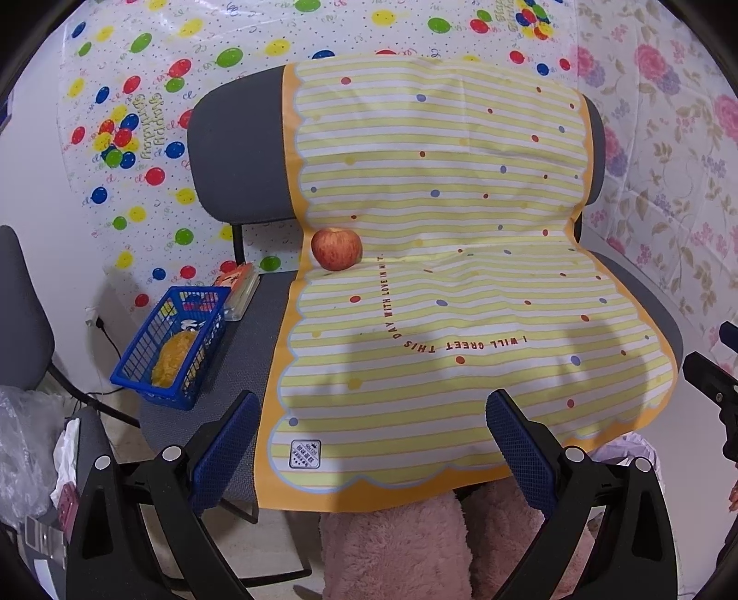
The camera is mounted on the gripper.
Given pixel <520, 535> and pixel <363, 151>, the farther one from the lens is pixel <363, 151>.
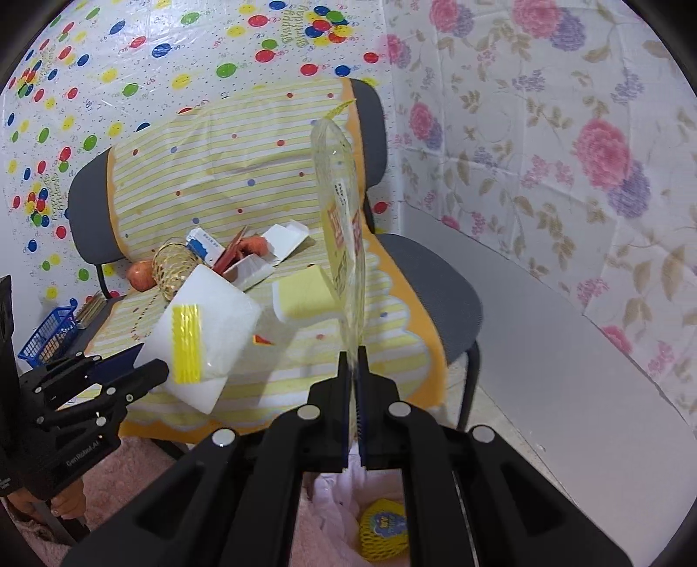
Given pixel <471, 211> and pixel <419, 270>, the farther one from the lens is pixel <471, 211>.
